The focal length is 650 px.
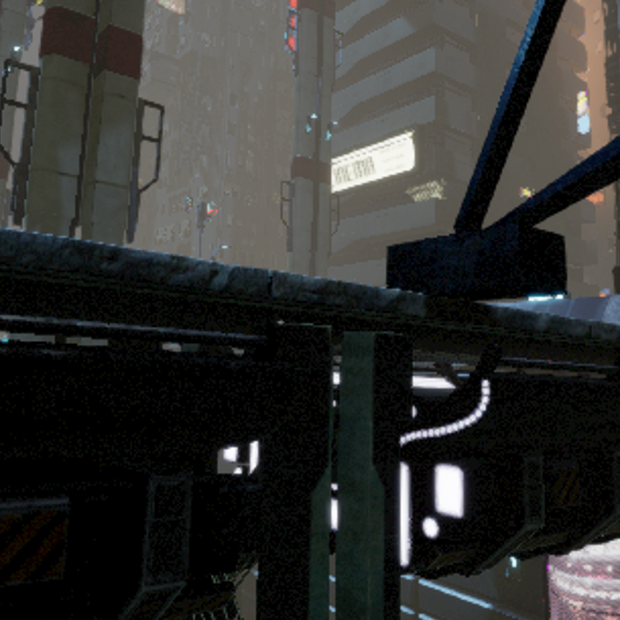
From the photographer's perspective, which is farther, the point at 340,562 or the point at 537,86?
the point at 537,86

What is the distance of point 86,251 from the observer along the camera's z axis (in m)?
2.17

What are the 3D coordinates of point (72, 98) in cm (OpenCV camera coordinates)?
(-508, -454, 1306)

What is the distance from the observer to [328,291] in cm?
288

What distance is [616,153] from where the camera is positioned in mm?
2707

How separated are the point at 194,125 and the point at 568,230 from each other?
33.9m

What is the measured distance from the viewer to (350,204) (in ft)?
139

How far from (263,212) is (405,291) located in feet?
202

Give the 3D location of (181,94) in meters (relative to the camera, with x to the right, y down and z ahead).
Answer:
(-12.82, -21.58, 61.80)

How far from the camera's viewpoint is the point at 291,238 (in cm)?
3096

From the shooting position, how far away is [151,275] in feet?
7.64

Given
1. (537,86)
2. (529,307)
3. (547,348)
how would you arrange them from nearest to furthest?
(547,348) → (529,307) → (537,86)

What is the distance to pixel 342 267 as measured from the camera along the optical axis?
41.4 metres

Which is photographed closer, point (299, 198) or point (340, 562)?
point (340, 562)

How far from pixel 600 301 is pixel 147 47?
63362mm

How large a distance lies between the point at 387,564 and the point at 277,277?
3018 mm

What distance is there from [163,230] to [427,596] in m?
53.6

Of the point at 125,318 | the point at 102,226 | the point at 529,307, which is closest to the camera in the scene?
the point at 125,318

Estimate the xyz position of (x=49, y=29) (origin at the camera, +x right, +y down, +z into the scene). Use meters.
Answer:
(-5.56, -6.01, 12.91)

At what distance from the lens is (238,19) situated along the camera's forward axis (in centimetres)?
6188

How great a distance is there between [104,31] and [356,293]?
13393 mm

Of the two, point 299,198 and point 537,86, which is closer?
point 299,198

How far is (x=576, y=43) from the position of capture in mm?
47503
